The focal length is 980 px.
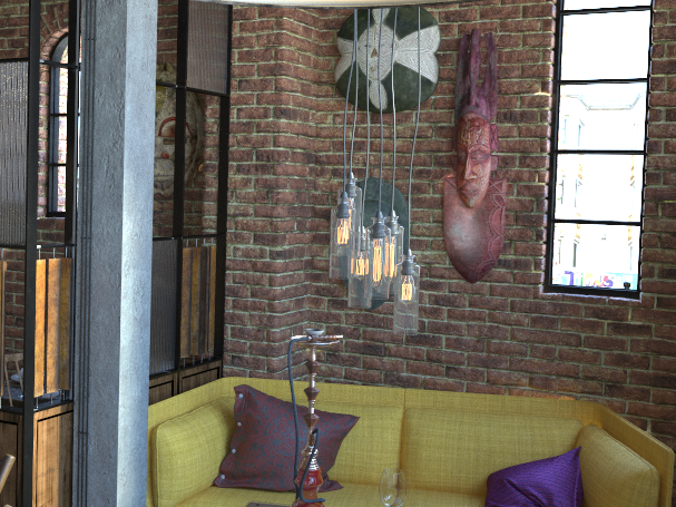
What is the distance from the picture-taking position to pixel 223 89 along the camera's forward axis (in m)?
4.60

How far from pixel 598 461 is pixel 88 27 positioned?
257 centimetres

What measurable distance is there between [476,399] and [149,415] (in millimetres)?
1472

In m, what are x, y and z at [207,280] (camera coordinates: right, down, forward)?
(-0.61, 0.12, 4.54)

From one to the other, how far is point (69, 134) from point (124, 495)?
4.50 ft

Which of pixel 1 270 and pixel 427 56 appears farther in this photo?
pixel 427 56

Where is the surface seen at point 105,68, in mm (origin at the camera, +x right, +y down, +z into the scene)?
(-855, -679, 3528)

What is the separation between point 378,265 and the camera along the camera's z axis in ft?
9.90

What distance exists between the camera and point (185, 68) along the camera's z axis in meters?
4.27

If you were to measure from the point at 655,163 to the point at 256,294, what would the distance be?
1840mm

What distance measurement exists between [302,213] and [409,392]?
1.00 m

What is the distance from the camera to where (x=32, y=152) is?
3.38 m

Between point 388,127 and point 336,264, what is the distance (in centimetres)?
182

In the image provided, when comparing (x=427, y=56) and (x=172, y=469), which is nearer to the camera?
(x=172, y=469)

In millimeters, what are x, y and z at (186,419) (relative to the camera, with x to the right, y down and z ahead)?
(-630, 692, 4062)

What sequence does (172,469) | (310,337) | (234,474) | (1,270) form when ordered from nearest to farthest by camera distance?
(310,337) < (1,270) < (172,469) < (234,474)

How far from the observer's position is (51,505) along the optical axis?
11.8 feet

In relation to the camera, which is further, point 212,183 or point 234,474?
point 212,183

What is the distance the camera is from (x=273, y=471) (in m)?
4.09

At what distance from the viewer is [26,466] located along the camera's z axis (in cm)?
344

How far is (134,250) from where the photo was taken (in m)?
3.60

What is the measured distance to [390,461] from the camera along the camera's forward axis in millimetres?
4327

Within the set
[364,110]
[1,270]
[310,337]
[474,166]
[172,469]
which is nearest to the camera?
[310,337]
